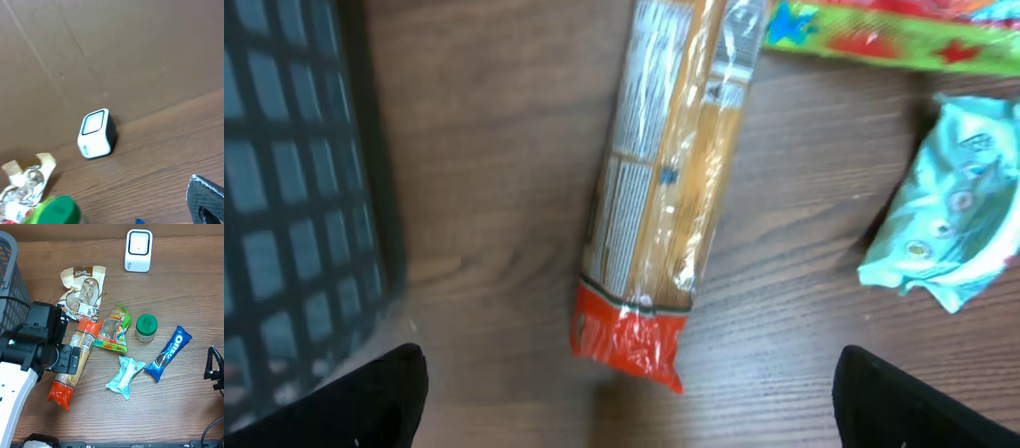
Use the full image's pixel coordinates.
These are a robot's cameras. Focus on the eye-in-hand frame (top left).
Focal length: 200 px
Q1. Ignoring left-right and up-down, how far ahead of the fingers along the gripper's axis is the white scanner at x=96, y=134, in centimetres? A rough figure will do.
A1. 39 centimetres

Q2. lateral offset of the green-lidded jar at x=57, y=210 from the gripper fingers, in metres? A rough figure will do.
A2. left 0.05 metres

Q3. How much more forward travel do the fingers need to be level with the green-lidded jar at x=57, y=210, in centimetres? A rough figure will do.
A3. 15 centimetres

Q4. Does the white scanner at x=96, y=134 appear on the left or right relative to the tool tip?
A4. right

